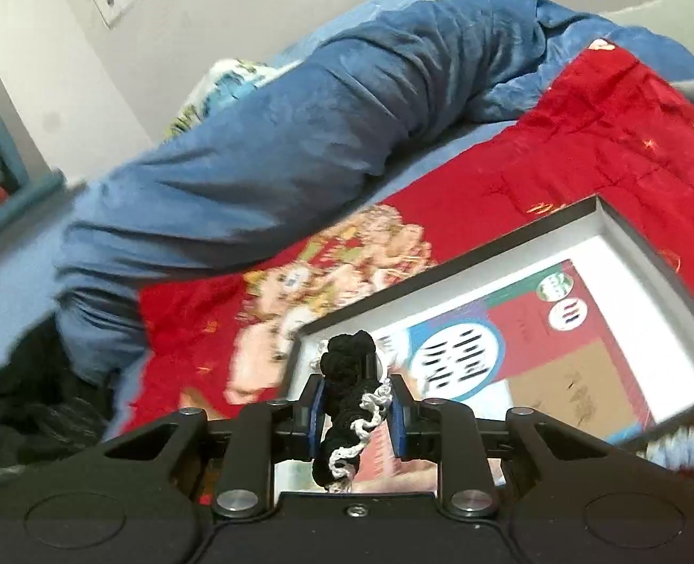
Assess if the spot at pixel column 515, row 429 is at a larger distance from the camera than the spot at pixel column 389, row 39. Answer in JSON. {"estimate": false}
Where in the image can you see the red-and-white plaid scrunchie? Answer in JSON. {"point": null}
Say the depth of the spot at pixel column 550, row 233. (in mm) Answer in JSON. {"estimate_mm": 313}
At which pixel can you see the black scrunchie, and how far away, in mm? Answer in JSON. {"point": [347, 395], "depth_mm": 134}
